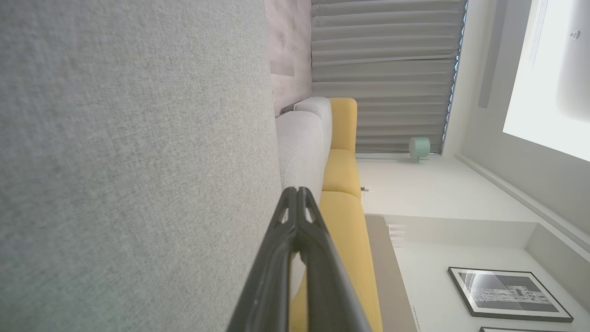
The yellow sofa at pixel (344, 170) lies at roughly 218.0 cm from the camera.
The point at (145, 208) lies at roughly 12.3 cm from the camera.
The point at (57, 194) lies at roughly 8.5 cm from the camera.
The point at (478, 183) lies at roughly 254.0 cm from the camera.
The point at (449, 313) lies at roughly 139.1 cm from the camera.
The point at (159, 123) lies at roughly 13.0 cm from the camera.
